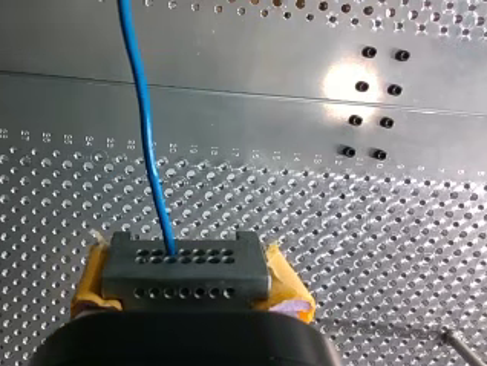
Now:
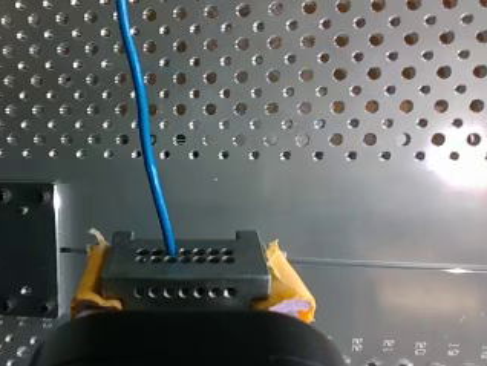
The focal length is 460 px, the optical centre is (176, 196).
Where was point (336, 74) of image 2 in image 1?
out of view
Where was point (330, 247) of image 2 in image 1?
[112, 69]
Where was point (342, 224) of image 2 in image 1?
[121, 52]
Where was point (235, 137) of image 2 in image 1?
out of view
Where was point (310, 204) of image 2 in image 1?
[98, 35]
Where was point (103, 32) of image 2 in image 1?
out of view
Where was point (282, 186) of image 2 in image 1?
[78, 19]
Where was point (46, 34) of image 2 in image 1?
out of view
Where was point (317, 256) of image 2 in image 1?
[104, 76]
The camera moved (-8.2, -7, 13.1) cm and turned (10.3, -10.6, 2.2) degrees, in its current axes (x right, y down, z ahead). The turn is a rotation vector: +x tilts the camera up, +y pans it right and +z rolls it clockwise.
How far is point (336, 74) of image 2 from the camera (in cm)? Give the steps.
In image 1: out of view, so can't triangulate
Estimated depth ≈ 29.0 cm
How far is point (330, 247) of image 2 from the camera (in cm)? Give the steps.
In image 1: (112, 69)
Lens distortion: small
Corrected for the turn = (112, 69) rotated by (-10.3, 10.6, -2.2) degrees = (195, 156)
Shift in x = 195 - 330 = -135 px
Pixels from centre = 195 - 176 = 19 px
Depth = (focal length * move right - pixels from centre * move ahead) / shift = (460 * (-8.2) - 19 * 13.1) / (-135) = (-3772 - 248.9) / (-135) = -4020.9 / (-135) = 29.8 cm
